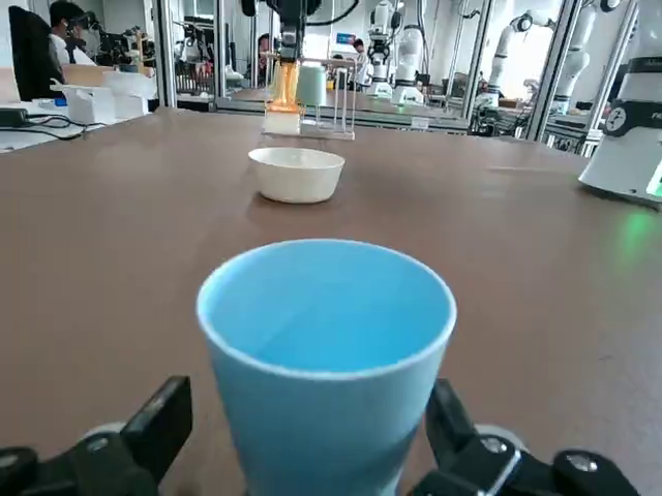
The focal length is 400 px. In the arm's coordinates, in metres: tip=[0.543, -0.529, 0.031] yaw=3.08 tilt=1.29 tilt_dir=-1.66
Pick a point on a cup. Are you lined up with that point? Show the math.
Cup: pixel (326, 350)
Going straight down, the gripper lands at: (311, 383)
Gap right in the image: about 0.005 m
Gap up in the image: about 0.005 m
Image right, in the arm's axes = (cos(yaw), sin(yaw)) = (cos(3.08), sin(3.08)) = (-0.998, 0.062)
Image up, in the arm's axes = (-sin(yaw), cos(yaw)) = (-0.062, -0.998)
Move = gap right * image right + gap up * image up = 0.005 * (-0.998, 0.062) + 0.005 * (-0.062, -0.998) = (-0.005, -0.005) m
New position = tip + move = (0.543, -0.529) + (-0.005, -0.005) = (0.538, -0.534) m
Length of the move = sqrt((-0.005)^2 + (-0.005)^2) = 0.007 m
Lined up (within 0.02 m)? 0.007 < 0.02, so yes
